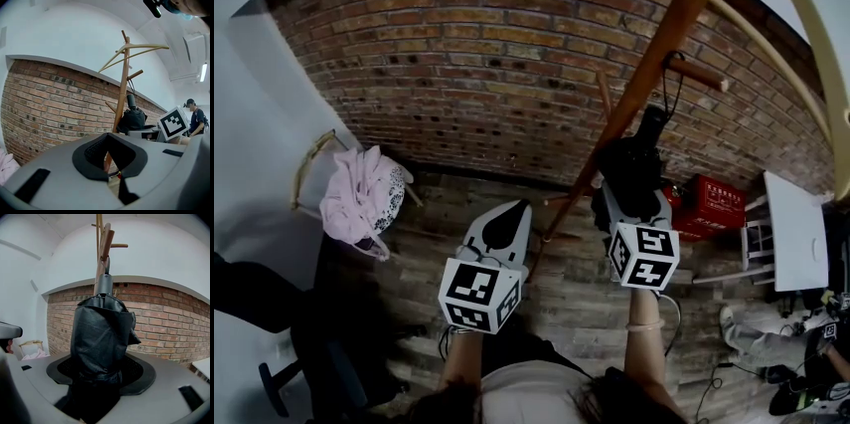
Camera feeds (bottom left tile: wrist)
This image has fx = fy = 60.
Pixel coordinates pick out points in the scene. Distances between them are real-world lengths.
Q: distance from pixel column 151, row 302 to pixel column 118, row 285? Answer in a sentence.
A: The 3D distance between pixel column 151, row 302 and pixel column 118, row 285 comes to 0.315m.
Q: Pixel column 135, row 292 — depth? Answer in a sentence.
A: In this image, the depth of pixel column 135, row 292 is roughly 0.468m.
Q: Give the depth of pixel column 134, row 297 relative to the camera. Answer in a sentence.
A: Seen from the camera, pixel column 134, row 297 lies at a depth of 0.472m.
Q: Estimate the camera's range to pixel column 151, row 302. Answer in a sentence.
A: Pixel column 151, row 302 lies at roughly 0.432m from the camera.
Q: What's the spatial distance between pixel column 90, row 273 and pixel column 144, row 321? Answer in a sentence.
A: The Euclidean distance from pixel column 90, row 273 to pixel column 144, row 321 measures 0.580m.
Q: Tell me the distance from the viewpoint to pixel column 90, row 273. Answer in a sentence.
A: The depth at pixel column 90, row 273 is 0.424m.
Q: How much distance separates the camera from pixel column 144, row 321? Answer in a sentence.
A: The range from the camera to pixel column 144, row 321 is 0.451m.
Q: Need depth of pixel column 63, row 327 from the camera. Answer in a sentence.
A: Along the camera's viewing axis, pixel column 63, row 327 is 0.705m out.
